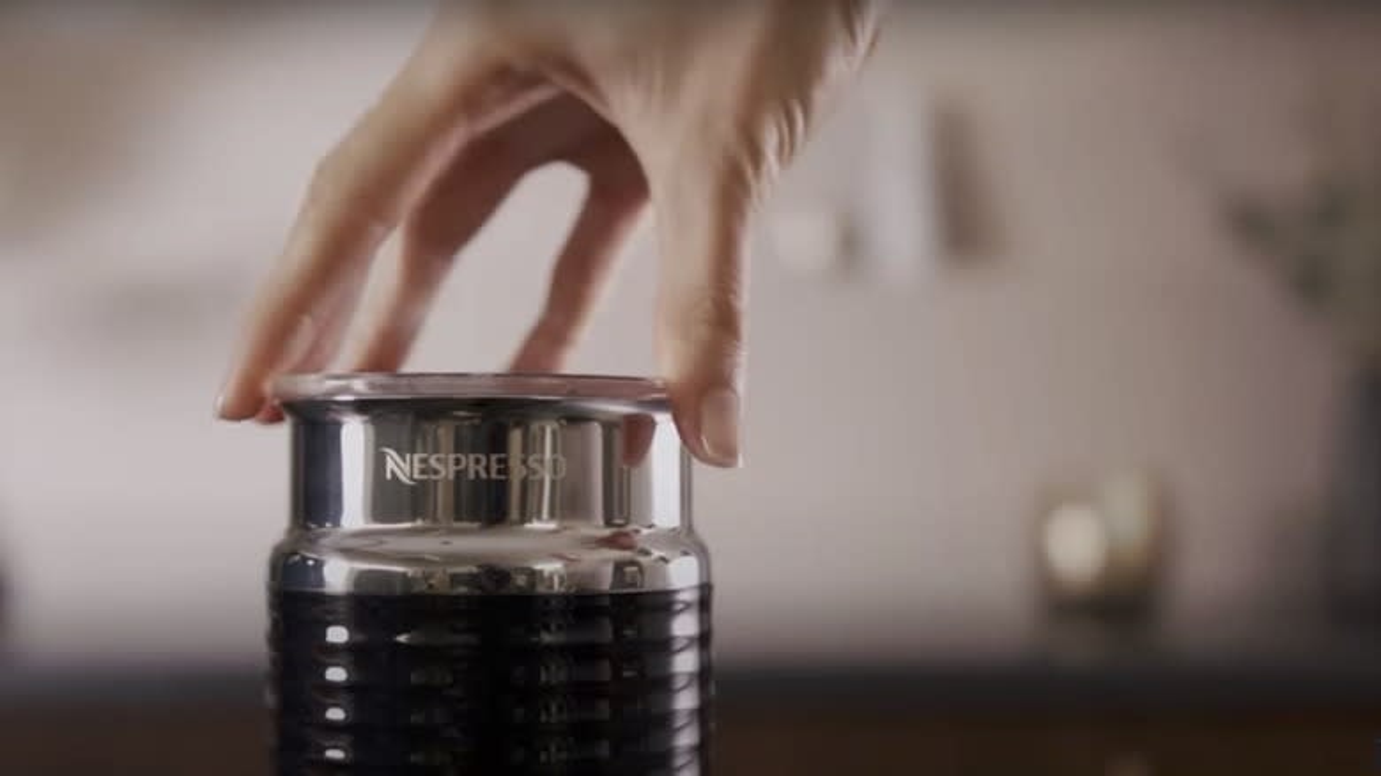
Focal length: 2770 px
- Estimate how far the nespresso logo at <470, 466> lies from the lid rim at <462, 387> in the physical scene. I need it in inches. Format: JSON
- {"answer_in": 0.7}
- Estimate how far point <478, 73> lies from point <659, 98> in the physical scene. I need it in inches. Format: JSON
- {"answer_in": 2.7}
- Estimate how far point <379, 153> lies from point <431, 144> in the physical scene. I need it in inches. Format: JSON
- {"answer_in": 0.5}
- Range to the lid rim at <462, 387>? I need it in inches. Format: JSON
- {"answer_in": 22.3}
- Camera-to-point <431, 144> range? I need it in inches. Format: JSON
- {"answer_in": 28.9}
